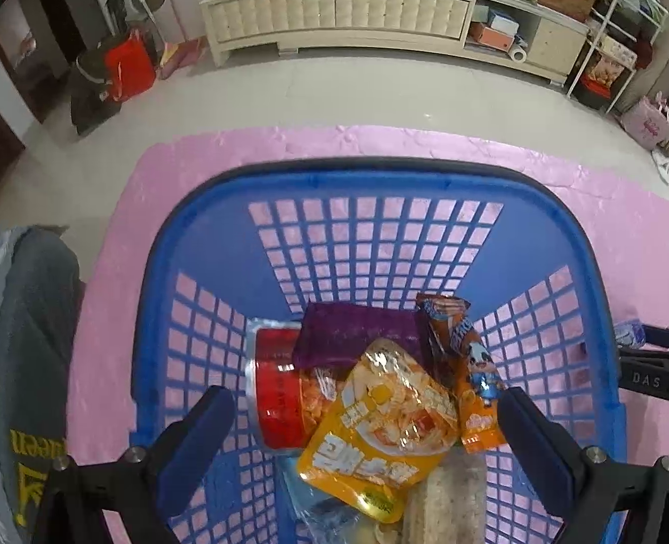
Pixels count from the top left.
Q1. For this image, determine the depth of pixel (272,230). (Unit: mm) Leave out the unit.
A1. 142

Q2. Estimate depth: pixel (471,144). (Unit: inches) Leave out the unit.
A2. 12.0

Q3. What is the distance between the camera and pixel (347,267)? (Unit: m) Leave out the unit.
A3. 0.170

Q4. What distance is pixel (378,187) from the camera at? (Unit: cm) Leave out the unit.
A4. 11.5

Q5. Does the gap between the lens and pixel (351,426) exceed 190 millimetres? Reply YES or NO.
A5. NO

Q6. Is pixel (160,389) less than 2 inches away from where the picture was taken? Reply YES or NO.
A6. NO

